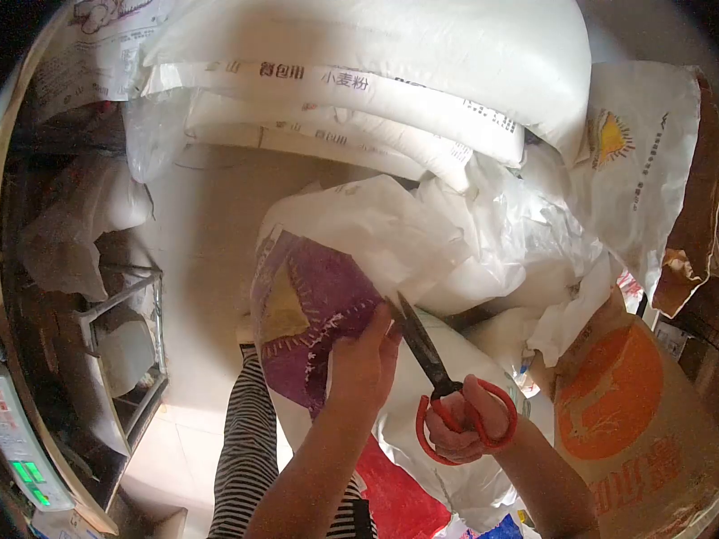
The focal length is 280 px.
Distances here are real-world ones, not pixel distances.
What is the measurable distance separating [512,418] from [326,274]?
0.921 ft

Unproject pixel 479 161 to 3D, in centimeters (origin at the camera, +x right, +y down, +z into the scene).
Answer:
(25.1, -23.5, 51.8)

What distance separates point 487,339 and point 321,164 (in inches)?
27.91

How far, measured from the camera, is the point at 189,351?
0.882 m

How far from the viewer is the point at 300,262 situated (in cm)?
37.3

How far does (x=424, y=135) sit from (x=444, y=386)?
46.8cm

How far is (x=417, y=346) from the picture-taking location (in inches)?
10.08

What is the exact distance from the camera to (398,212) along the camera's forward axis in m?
0.316

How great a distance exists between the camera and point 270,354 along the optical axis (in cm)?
37.3

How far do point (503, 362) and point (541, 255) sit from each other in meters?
0.313

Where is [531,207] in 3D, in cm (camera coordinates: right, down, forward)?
(37.6, -14.6, 51.7)

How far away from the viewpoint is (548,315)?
52.5 cm

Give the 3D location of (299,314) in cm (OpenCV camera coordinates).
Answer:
(-8.3, 6.2, 37.3)

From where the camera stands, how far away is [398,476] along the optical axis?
569mm

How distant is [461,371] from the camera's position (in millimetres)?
446

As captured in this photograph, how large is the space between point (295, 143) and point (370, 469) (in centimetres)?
87.4

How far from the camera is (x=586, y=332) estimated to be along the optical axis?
0.443 meters
